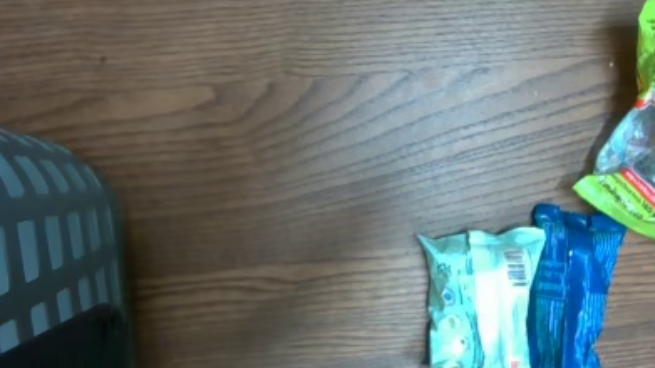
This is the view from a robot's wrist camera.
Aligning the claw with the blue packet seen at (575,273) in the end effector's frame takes 110 millimetres right and 161 millimetres down.
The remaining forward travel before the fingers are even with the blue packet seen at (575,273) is 212 millimetres.
